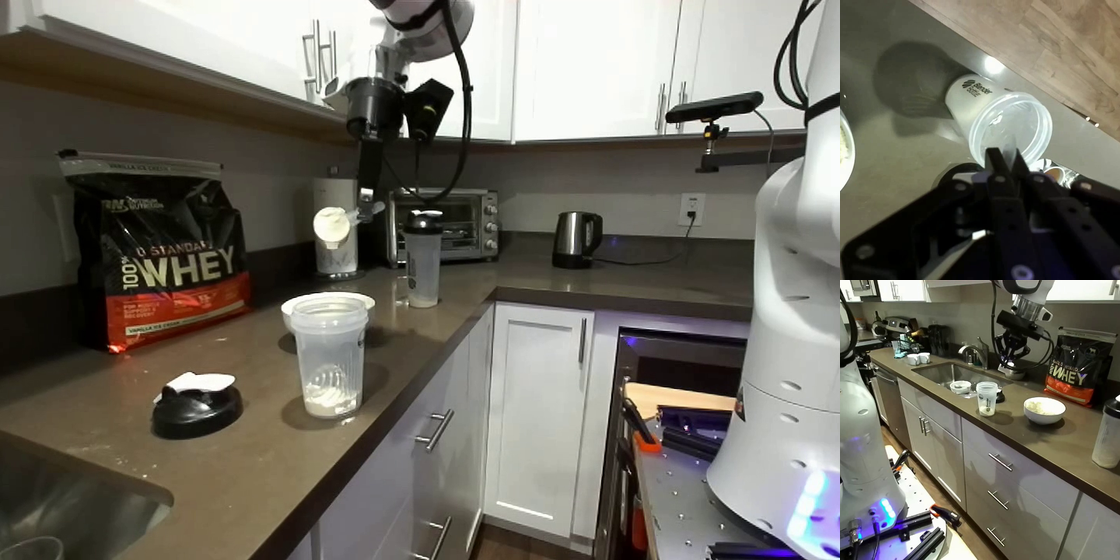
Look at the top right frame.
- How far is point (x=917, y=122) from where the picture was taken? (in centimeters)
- 38.8 centimeters
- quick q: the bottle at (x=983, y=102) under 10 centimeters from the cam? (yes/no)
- No
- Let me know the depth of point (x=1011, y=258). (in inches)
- 2.9 inches
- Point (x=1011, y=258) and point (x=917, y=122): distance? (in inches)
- 13.1 inches
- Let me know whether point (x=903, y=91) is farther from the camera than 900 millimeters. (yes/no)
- No
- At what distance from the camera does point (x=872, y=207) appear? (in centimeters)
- 41.4 centimeters
